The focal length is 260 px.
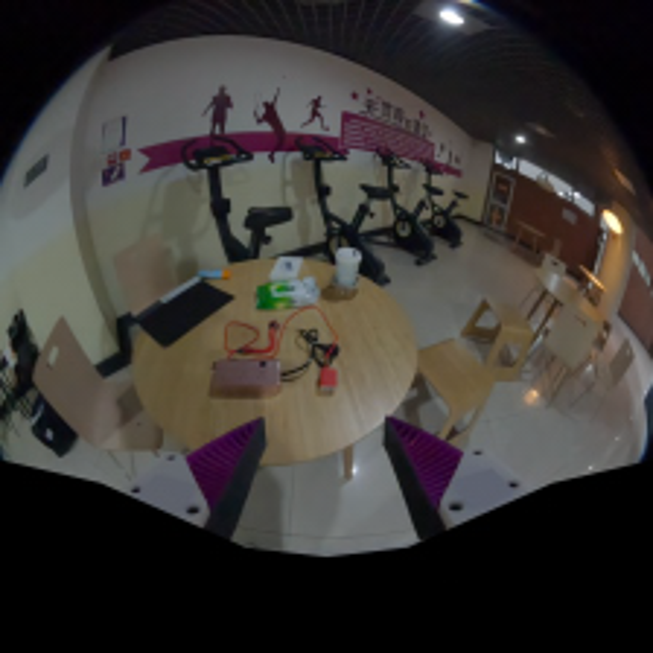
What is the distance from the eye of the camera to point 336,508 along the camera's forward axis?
1.014 meters

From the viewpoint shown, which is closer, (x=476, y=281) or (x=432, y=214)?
(x=476, y=281)

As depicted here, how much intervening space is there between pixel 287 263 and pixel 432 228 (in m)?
4.208

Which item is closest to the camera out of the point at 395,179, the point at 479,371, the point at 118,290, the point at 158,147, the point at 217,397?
the point at 217,397

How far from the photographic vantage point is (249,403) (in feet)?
1.773

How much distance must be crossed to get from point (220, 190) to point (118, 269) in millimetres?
939

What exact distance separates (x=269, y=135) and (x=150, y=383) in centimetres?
234.1

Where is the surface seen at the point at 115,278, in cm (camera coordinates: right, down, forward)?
(-179.2, -39.9, 155.4)

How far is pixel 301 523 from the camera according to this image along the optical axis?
0.939 metres

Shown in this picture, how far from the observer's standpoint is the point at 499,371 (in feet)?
5.297

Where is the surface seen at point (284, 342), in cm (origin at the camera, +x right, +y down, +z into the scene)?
(-11.9, 4.7, 70.7)

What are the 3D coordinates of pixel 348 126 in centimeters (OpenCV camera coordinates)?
(25.6, -236.7, 233.5)

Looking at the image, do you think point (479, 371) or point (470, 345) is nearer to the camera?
point (479, 371)

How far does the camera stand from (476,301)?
102.61 inches

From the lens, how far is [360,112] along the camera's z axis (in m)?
2.289

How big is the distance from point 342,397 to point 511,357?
2116 mm

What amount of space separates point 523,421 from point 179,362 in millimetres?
2102

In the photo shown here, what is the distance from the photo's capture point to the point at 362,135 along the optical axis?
2.560 meters

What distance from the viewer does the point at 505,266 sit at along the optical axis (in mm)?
3714

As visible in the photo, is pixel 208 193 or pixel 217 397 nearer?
pixel 217 397

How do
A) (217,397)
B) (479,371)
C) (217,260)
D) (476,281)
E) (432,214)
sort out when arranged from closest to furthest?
(217,397)
(479,371)
(217,260)
(476,281)
(432,214)

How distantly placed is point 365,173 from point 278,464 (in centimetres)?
351.1

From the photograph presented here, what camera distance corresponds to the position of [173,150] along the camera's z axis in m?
1.348
